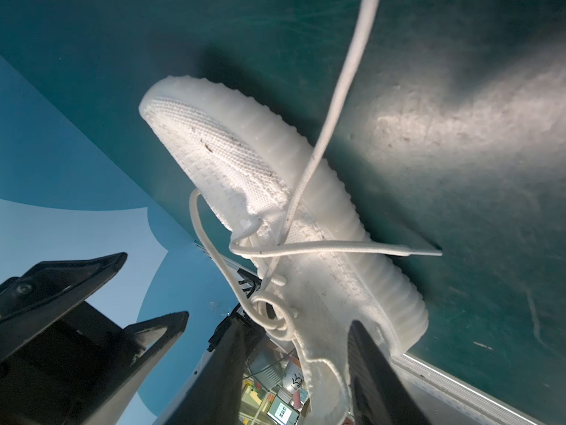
From the viewpoint of this photo, the spot at pixel (379, 52) is 79mm away.
From the viewpoint of this photo, the spot at pixel (67, 151) is 527mm away.
From the viewpoint of this photo, the spot at pixel (441, 291) is 169mm away.
From the viewpoint of this photo, the spot at pixel (546, 372) is 170mm away.
From the viewpoint of this photo, the spot at pixel (461, 310) is 173mm away.
From the viewpoint of this photo, the spot at pixel (208, 13) is 107mm away.
